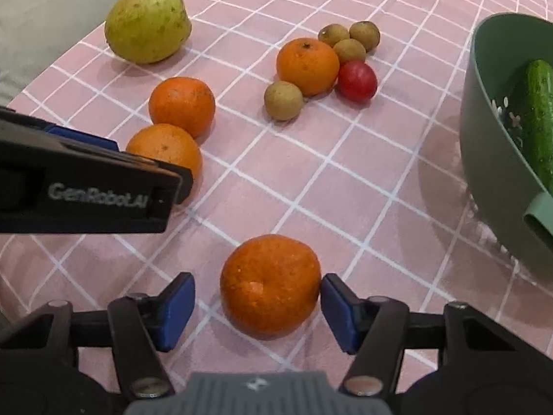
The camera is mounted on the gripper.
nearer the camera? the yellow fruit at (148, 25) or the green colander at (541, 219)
the green colander

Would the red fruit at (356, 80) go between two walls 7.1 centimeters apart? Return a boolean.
true

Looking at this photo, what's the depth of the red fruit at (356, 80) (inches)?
roughly 9.3 inches

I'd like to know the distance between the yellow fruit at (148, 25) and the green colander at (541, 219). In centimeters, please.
roughly 27.0 centimeters

